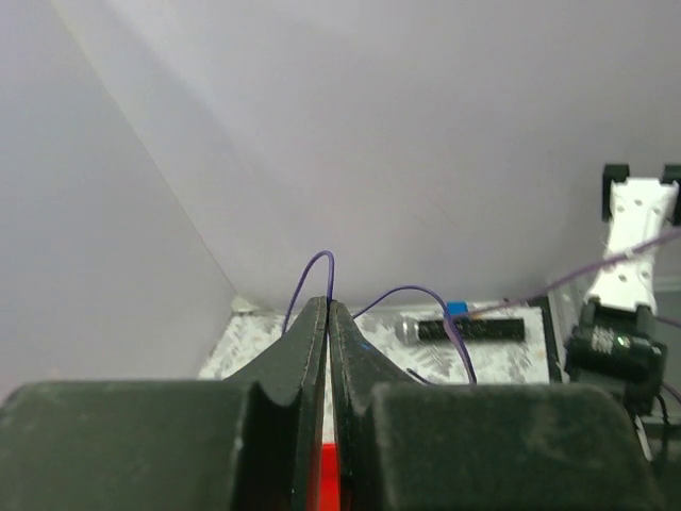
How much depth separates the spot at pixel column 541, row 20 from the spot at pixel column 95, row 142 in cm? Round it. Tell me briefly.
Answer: Estimated 25 centimeters.
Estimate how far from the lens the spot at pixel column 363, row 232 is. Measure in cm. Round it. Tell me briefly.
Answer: Estimated at 82 centimeters.
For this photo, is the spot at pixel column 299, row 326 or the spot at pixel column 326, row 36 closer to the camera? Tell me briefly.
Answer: The spot at pixel column 299, row 326 is in front.
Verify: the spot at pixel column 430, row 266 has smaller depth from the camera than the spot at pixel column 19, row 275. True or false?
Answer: False
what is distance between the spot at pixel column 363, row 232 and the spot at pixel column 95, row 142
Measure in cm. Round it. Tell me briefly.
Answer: 52 centimeters
